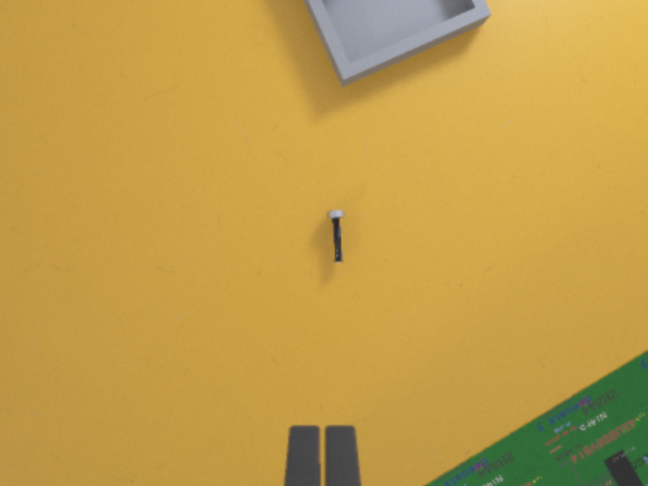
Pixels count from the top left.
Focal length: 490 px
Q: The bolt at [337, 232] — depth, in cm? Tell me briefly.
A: The depth of the bolt at [337, 232] is 30.2 centimetres.
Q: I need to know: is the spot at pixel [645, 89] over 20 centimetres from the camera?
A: yes
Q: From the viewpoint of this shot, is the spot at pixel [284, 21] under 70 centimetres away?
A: yes
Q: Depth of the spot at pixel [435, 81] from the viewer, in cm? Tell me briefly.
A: From the viewpoint of this photo, the spot at pixel [435, 81] is 31.4 centimetres away.
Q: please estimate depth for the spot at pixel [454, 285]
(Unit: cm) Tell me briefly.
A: Seen from the camera, the spot at pixel [454, 285] lies at a depth of 31.2 centimetres.
